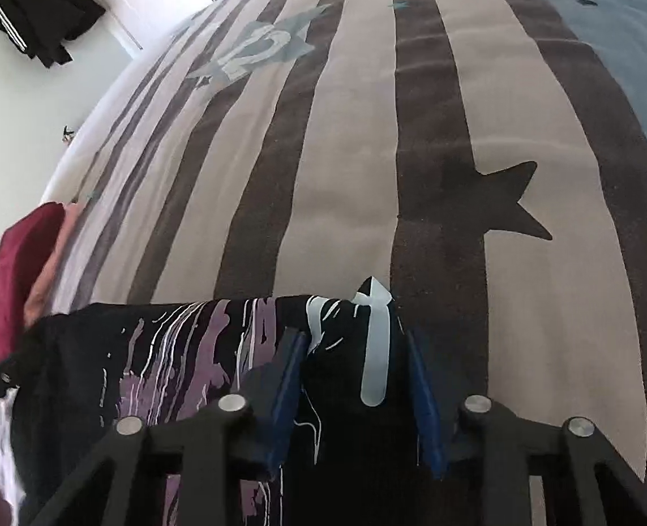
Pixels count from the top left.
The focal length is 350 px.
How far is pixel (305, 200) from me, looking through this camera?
~0.189 m
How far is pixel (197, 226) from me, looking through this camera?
~0.225 m
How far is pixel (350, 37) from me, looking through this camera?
~0.261 m
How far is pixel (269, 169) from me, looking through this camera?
~0.218 m
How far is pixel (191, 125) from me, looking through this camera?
~0.313 m
